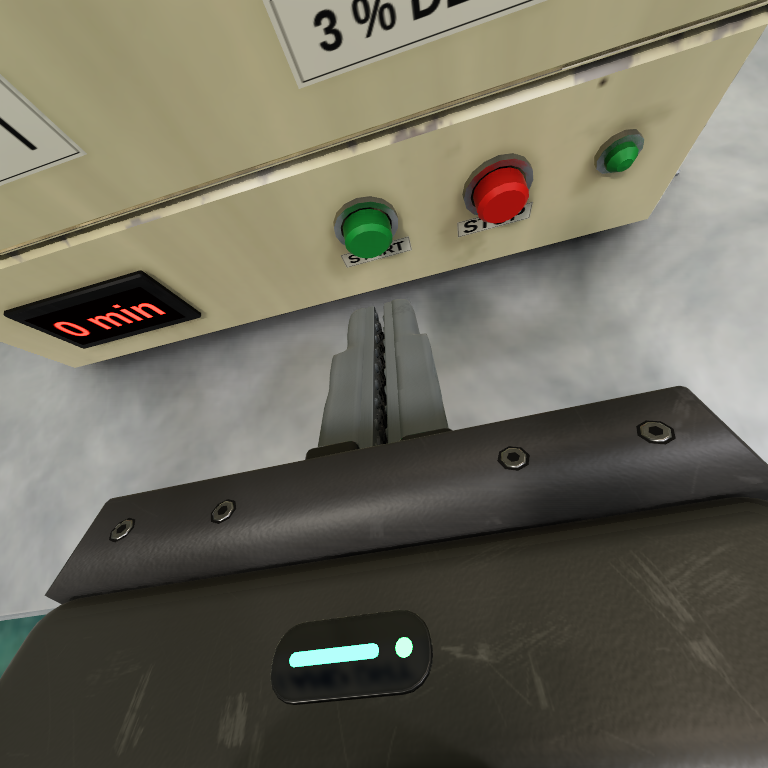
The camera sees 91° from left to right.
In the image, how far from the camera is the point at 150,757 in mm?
41

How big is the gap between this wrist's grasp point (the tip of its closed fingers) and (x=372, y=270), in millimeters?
70

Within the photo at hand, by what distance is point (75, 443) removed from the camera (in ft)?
0.850

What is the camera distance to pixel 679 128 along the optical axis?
152 mm

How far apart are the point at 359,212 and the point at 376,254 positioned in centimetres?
2.0

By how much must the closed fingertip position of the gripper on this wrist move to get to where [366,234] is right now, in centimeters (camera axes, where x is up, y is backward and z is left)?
(4.2, -1.2, 0.8)

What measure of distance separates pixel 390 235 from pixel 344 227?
21mm

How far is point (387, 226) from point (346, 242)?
0.064 feet

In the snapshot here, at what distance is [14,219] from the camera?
5.72 inches

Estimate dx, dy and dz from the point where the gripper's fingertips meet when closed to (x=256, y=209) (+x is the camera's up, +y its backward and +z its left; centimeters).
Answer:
(5.0, -0.7, 5.4)

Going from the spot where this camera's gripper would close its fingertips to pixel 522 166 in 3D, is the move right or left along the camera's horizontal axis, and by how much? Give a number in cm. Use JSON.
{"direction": "right", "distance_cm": 5.6}

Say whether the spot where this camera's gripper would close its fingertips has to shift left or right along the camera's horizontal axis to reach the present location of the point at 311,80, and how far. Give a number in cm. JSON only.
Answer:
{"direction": "left", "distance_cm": 2.3}

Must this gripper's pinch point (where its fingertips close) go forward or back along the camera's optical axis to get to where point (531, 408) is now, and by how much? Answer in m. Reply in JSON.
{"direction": "forward", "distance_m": 0.050}

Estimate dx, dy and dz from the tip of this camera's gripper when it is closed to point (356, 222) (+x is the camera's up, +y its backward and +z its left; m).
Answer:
(0.046, -0.011, 0.012)

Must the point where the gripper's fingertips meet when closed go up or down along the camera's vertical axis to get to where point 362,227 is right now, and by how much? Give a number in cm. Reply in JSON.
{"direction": "up", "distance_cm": 4.4}

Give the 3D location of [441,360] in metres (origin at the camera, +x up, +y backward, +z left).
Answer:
(0.014, -0.220, -0.034)

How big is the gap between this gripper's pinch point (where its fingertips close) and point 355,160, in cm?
6.4

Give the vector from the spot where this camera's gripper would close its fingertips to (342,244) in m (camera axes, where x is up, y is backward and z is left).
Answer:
(0.045, -0.034, 0.021)

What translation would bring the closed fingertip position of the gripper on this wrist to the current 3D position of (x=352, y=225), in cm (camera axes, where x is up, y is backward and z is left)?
(4.5, -1.2, 1.4)

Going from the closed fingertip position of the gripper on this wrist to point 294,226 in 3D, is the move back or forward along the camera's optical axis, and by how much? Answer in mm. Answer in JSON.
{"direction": "forward", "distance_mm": 19}
